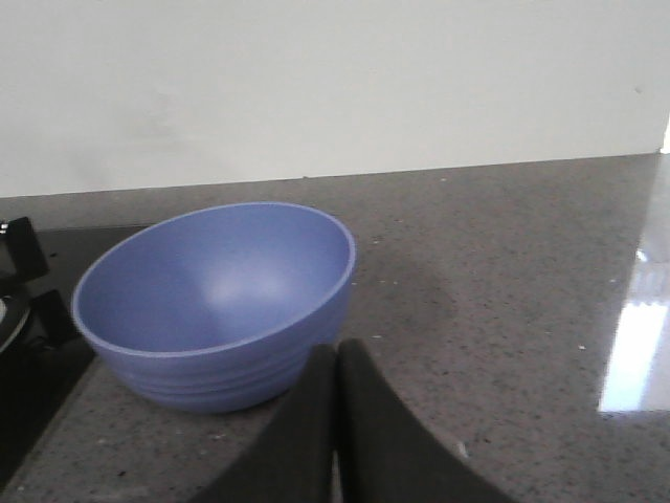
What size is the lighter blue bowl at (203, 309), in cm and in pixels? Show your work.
Real size ~ 12.3 cm
Opposite edges: (89, 342), (349, 277)
Size in the image = sqrt((349 - 89)**2 + (342 - 277)**2) = 268 px
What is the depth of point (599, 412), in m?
0.26
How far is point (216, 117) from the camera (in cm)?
54.6
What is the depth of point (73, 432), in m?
0.28
